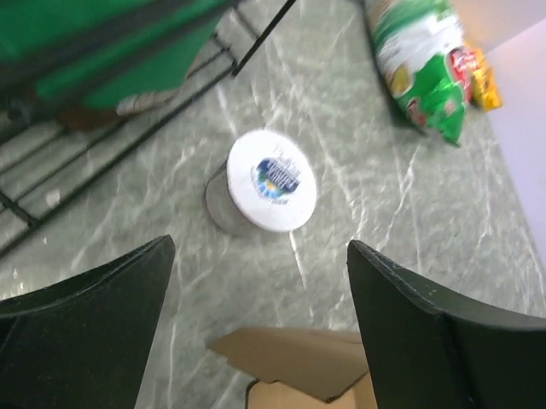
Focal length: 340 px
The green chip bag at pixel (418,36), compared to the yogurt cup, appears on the right side in the image.
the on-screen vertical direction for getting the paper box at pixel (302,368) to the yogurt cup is up
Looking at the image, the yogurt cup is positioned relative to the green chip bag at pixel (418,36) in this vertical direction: down.
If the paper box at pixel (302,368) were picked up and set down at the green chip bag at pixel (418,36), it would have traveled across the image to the right.
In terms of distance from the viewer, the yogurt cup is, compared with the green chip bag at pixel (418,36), closer.
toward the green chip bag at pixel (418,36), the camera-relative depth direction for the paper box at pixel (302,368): farther
